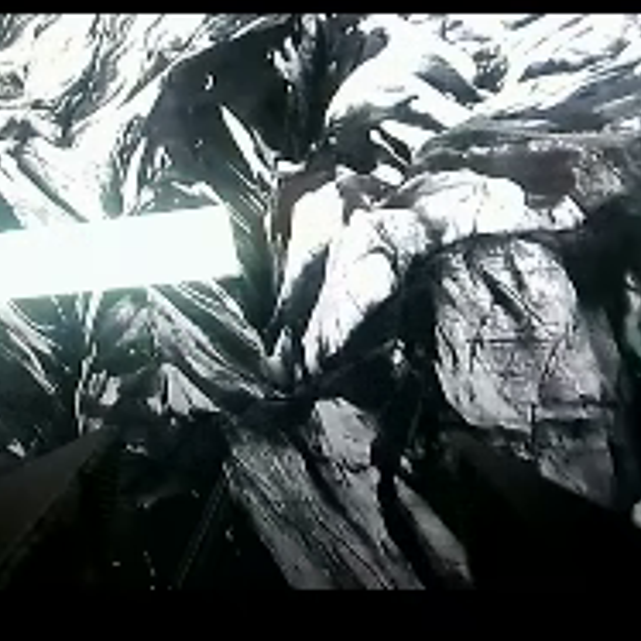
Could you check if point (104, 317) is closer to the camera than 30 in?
Yes.
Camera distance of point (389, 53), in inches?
11.3 in.
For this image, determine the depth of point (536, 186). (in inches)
11.7 in.
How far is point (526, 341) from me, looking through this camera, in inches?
12.4 in.
